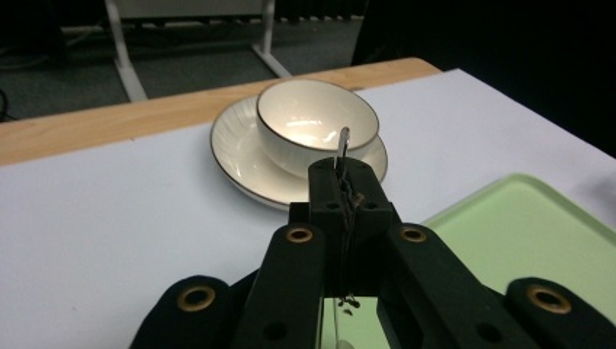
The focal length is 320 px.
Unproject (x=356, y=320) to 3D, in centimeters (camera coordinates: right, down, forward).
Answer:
(3.6, 10.6, 22.7)

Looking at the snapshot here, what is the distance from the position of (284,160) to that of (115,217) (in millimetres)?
147

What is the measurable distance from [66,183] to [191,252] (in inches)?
5.20

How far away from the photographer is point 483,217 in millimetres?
328

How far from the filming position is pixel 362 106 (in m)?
0.316

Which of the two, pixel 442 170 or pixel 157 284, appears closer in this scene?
pixel 157 284

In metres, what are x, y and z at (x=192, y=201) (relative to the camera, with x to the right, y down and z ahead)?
(-0.103, 0.025, 0.283)

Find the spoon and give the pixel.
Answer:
(343, 146)

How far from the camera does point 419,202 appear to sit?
331 millimetres

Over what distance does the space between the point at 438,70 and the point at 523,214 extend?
15.71 inches

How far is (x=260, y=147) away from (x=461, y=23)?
1058 mm

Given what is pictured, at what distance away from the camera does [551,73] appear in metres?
0.861

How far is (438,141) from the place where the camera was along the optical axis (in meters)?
0.421

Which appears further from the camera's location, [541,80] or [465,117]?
[541,80]

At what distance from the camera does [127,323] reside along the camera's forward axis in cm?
20.4

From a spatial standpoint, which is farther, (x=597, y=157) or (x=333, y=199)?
(x=597, y=157)

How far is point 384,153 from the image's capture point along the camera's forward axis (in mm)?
329

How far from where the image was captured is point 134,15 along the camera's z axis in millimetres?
1424
